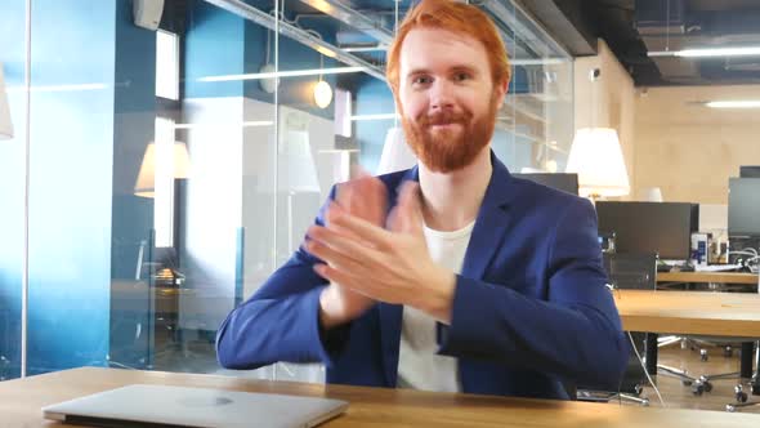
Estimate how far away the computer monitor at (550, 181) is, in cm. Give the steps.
Edge pixels: (513, 173), (578, 187)
Real size: about 33.6 cm
Size in pixels = sqrt((578 - 513)^2 + (187 - 173)^2) = 66 px
Focal length: about 930 px
Distance from the camera = focal length * real size / size in pixels = 930 * 33.6 / 66 = 473.5 cm
